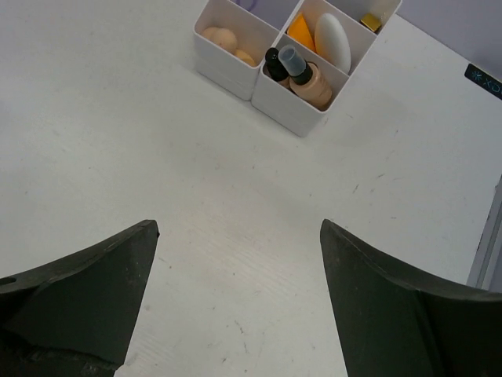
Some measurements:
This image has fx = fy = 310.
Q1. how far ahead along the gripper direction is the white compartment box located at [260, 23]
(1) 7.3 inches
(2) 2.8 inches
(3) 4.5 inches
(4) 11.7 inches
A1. (4) 11.7 inches

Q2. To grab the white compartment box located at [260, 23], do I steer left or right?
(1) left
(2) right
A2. (2) right

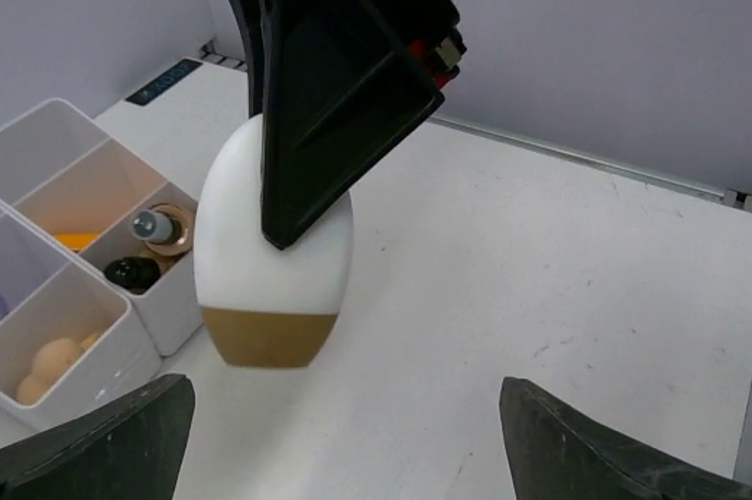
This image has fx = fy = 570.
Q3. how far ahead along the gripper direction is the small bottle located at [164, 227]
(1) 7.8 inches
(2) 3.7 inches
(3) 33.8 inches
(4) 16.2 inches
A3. (1) 7.8 inches

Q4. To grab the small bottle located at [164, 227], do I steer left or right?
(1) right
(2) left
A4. (2) left

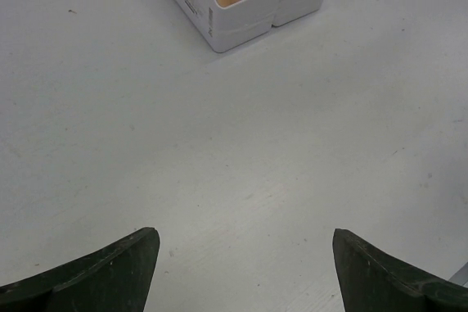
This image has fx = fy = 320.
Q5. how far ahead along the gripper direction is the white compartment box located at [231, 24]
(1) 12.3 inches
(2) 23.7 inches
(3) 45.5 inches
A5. (1) 12.3 inches

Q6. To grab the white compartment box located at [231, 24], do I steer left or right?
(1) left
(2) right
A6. (1) left

